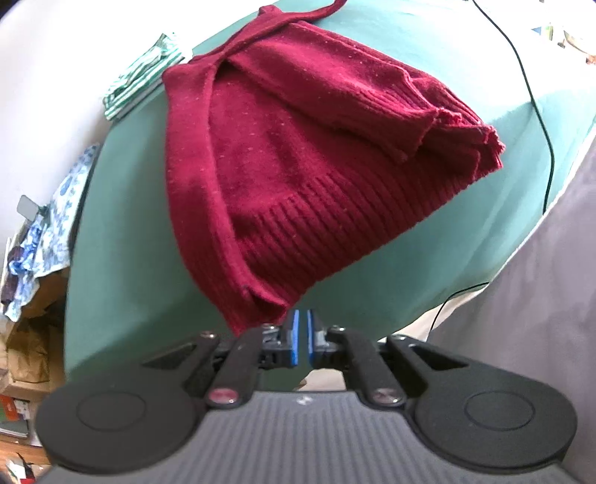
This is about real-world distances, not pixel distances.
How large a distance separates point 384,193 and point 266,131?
0.122 metres

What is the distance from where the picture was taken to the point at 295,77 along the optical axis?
23.0cm

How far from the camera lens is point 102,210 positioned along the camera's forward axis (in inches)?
12.99

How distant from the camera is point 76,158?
0.652 meters

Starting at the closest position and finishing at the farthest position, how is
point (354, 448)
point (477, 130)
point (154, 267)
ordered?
1. point (354, 448)
2. point (477, 130)
3. point (154, 267)

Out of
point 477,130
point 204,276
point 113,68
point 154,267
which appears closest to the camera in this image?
point 477,130

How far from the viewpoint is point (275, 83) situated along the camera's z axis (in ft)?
0.809

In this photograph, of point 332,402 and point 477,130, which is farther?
point 477,130

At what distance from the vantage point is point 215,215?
0.608ft

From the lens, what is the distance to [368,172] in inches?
6.65

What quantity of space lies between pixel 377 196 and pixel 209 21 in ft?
2.524

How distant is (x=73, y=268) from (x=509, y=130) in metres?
0.542

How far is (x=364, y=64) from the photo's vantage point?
0.675ft

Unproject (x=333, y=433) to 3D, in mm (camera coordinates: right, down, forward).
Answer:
(5, 37, 46)

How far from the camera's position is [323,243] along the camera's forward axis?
17.3 centimetres

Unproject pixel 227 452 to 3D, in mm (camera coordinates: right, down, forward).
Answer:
(-14, 38, 39)

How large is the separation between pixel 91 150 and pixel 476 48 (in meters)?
0.904

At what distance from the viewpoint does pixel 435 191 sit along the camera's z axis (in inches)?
6.38

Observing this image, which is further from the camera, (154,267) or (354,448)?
(154,267)

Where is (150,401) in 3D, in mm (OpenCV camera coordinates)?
(-36, 36, 50)

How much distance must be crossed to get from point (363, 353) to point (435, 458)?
0.045 m

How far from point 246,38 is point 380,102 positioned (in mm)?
302

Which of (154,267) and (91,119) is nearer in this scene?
(154,267)
